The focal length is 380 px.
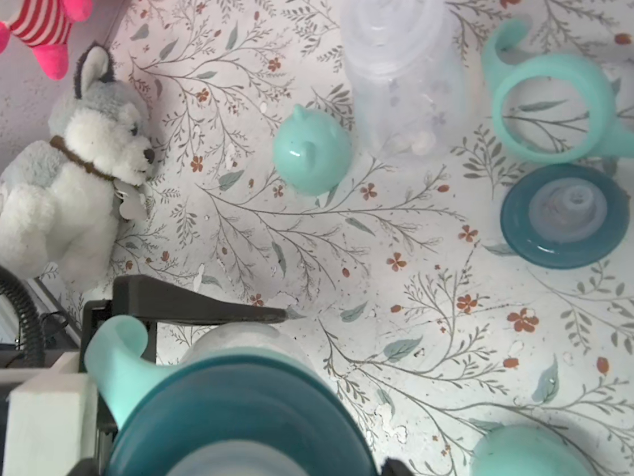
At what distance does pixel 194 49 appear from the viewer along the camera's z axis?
17.68 inches

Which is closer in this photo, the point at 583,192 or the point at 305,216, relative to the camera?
the point at 583,192

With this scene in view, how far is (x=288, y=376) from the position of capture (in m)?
0.085

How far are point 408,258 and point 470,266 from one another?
44mm

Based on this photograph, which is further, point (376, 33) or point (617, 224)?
point (617, 224)

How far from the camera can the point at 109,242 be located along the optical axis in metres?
0.416

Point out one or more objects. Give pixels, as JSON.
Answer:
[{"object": "mint handled ring", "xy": [116, 370]}]

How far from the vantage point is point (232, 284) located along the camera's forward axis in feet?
1.240

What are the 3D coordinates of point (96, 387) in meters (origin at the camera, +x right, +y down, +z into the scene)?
(-0.073, 0.046, 0.111)

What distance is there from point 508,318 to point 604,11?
0.212 m

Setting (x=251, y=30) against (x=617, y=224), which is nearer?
(x=617, y=224)

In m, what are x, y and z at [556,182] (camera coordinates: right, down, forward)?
(0.150, -0.032, 0.288)

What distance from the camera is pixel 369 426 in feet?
1.042

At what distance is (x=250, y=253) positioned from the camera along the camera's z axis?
0.378 metres

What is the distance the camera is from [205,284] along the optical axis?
388 mm

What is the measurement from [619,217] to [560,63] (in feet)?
0.322

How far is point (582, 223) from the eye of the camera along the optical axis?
278mm

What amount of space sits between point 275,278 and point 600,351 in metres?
0.238
